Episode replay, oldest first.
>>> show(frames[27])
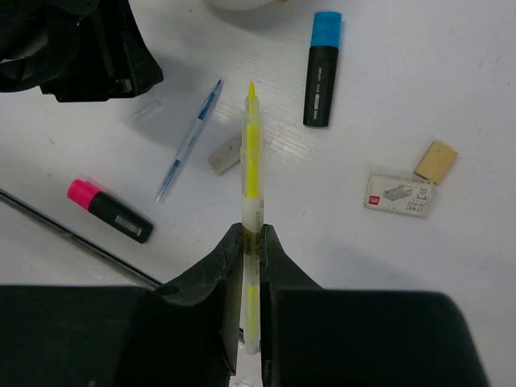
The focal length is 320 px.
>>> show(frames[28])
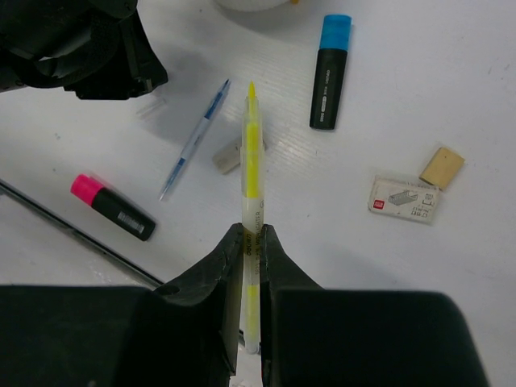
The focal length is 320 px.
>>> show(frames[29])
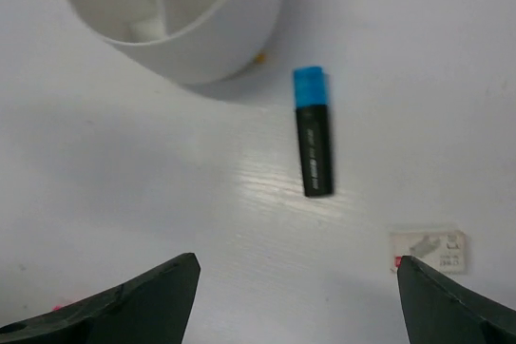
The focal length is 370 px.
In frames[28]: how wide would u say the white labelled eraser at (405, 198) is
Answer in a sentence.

The white labelled eraser at (405, 198) has a width of 3 centimetres.

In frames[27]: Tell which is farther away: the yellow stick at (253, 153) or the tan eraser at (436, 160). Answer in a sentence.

Depth comparison of the yellow stick at (253, 153) and the tan eraser at (436, 160): the farther is the tan eraser.

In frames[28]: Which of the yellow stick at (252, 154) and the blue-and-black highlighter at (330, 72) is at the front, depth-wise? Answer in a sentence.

Weighing the yellow stick at (252, 154) against the blue-and-black highlighter at (330, 72) for camera distance, the nearer is the yellow stick.

